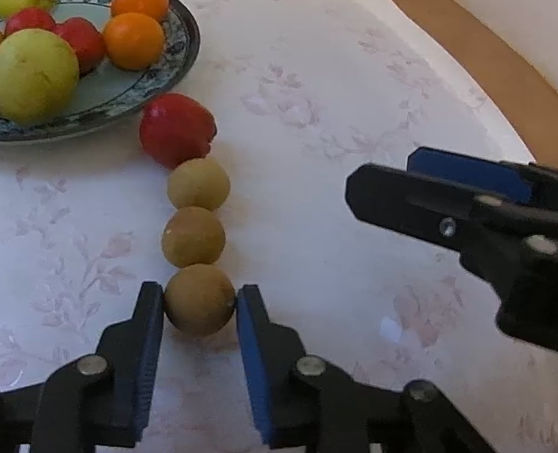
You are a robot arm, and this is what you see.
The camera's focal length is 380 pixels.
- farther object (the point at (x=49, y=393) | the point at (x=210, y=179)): the point at (x=210, y=179)
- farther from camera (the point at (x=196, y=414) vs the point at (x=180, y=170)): the point at (x=180, y=170)
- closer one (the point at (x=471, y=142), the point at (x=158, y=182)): the point at (x=158, y=182)
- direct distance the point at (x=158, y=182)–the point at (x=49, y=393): 11.0cm
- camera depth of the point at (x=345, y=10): 30.9cm
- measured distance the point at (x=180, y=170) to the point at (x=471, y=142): 22.8cm
